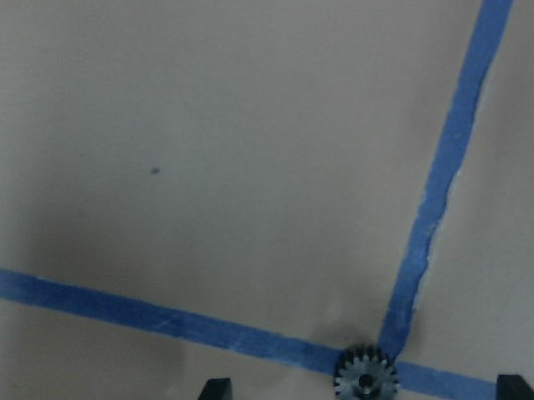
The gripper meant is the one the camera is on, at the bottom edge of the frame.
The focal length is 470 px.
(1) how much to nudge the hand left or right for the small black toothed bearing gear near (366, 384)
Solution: 2 mm to the right
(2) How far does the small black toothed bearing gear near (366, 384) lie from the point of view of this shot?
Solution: 162 mm
